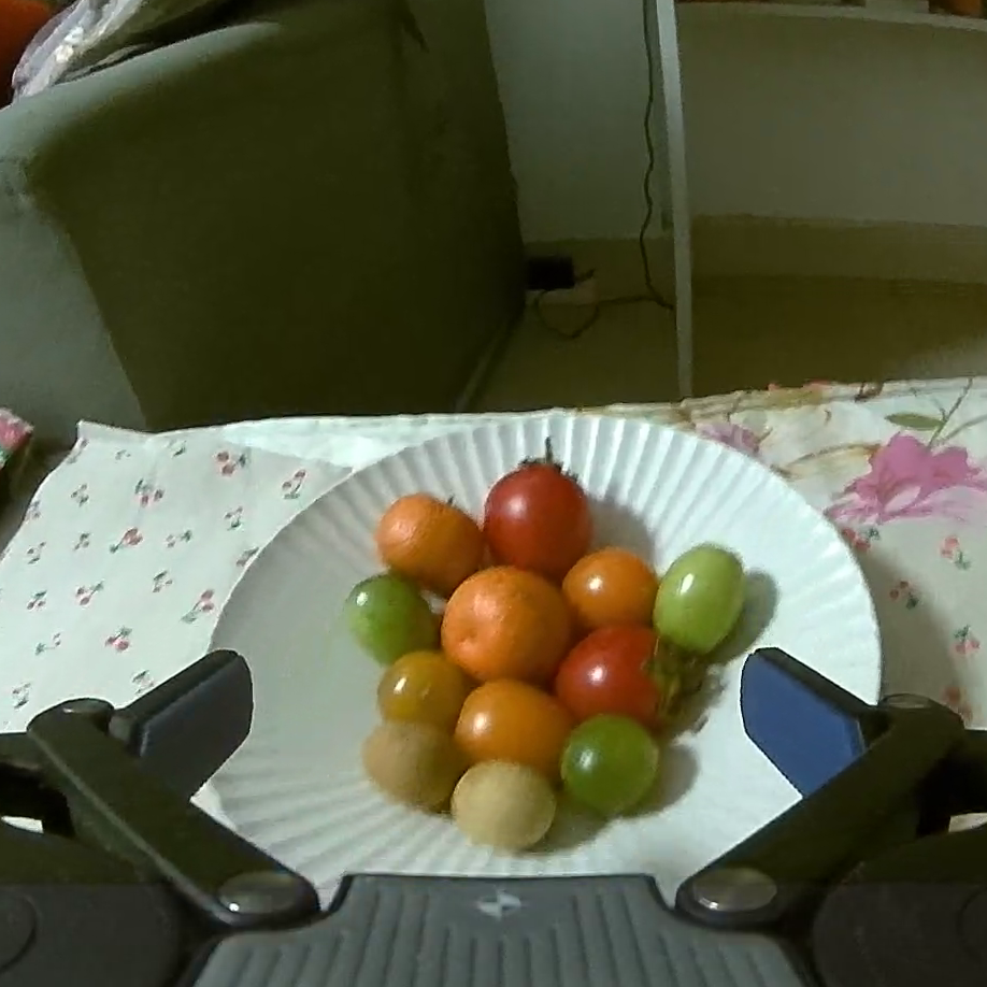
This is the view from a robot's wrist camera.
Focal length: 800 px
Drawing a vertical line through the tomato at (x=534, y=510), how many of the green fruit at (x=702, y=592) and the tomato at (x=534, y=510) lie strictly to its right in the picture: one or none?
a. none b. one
b
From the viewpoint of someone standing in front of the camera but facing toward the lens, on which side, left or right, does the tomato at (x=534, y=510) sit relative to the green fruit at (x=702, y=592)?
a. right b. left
a
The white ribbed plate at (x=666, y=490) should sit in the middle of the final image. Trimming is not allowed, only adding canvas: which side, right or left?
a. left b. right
b
